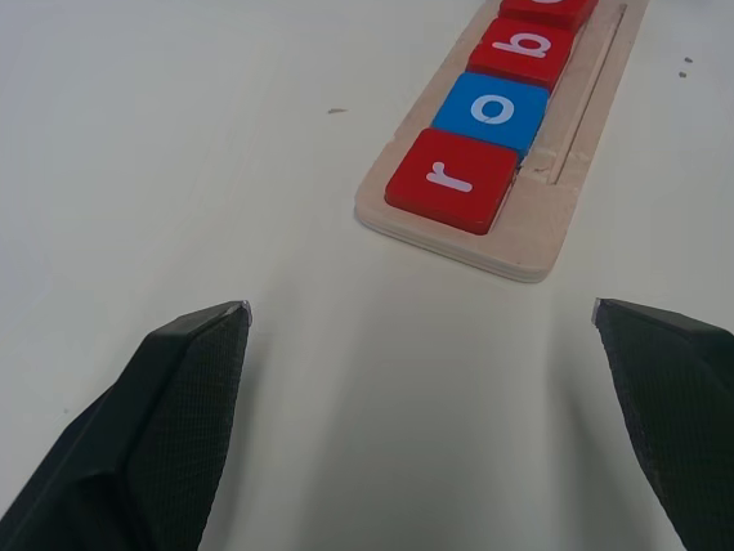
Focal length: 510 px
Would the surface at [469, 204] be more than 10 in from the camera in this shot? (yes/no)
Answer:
No
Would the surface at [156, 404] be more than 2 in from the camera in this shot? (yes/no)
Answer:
Yes
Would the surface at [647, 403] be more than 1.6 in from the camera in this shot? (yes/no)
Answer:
Yes
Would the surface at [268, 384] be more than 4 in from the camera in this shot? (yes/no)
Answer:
Yes
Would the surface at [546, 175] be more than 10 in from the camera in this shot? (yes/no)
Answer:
No
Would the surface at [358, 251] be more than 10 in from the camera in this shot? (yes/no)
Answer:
No
